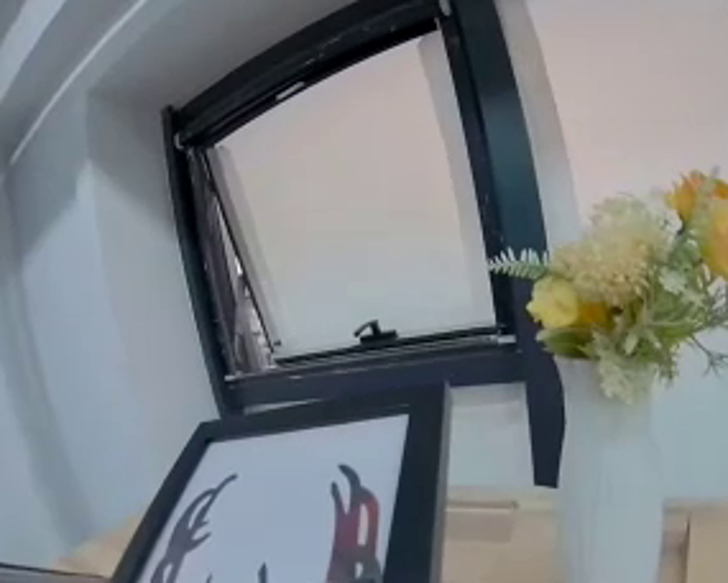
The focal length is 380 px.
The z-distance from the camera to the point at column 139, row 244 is 100.9 cm.
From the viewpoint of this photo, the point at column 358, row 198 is 104.2 cm away.
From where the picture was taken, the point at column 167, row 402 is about 95.8 cm away.
